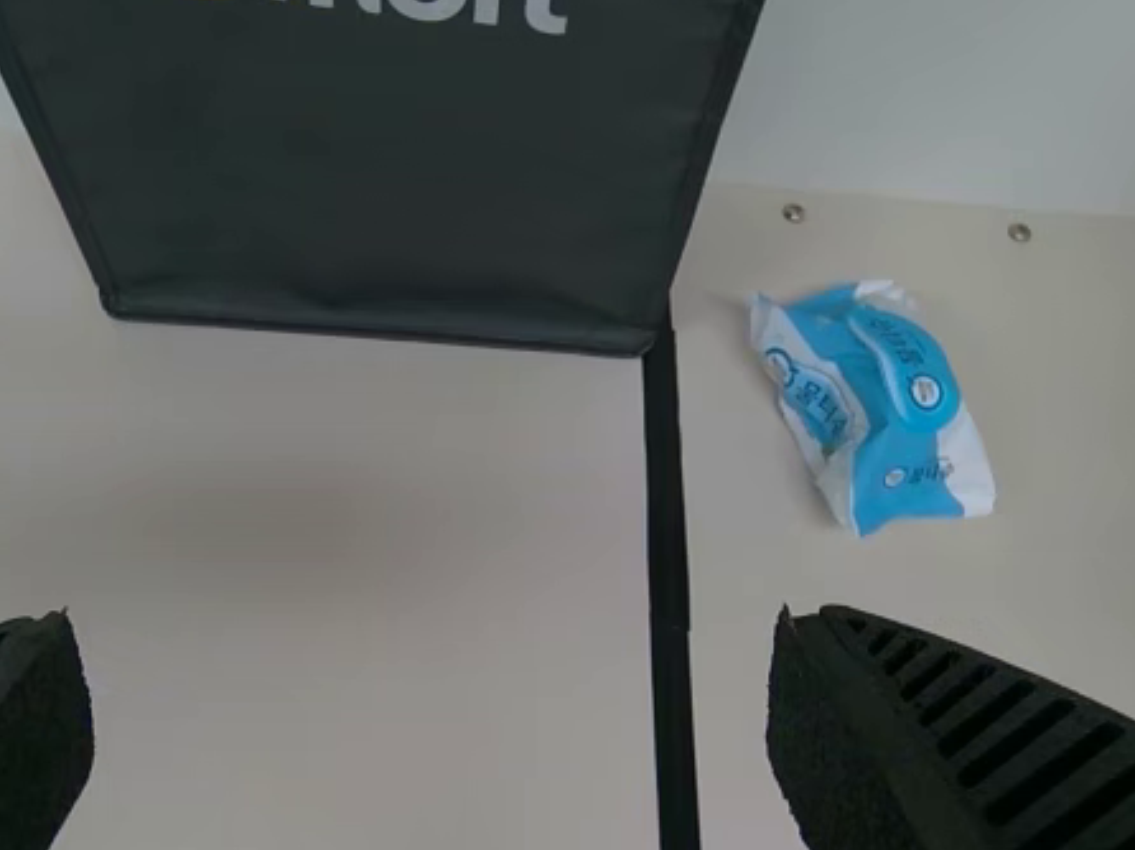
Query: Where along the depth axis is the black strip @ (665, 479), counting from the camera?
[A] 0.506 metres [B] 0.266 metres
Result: [A] 0.506 metres
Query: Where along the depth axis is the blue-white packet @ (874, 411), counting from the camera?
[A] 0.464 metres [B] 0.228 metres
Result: [A] 0.464 metres
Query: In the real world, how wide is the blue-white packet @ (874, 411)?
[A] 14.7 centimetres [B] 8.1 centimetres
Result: [B] 8.1 centimetres
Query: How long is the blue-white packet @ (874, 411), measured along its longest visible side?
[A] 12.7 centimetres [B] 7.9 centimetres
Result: [A] 12.7 centimetres
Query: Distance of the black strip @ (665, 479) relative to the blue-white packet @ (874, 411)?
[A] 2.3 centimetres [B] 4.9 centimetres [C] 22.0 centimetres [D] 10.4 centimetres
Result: [D] 10.4 centimetres
